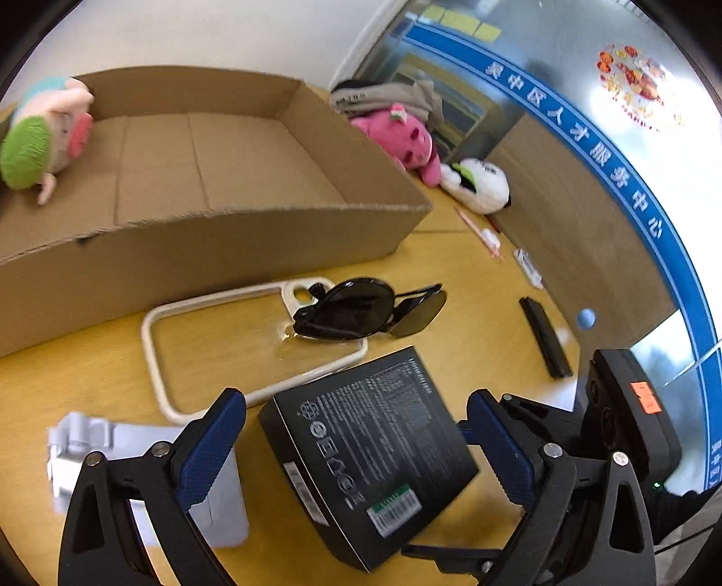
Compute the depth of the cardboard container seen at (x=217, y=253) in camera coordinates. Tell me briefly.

From the lens, the cardboard container seen at (x=217, y=253) is about 0.138 meters away.

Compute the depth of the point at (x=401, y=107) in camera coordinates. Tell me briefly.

From the lens, the point at (x=401, y=107) is about 0.429 meters away.

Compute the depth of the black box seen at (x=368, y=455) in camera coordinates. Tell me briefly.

From the lens, the black box seen at (x=368, y=455) is about 0.122 meters away.

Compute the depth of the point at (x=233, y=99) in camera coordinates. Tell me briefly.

From the lens, the point at (x=233, y=99) is about 0.308 meters away.

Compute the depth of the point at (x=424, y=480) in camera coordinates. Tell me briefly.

From the lens, the point at (x=424, y=480) is about 0.128 meters away.

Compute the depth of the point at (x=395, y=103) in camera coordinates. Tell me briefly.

From the lens, the point at (x=395, y=103) is about 0.509 meters away.

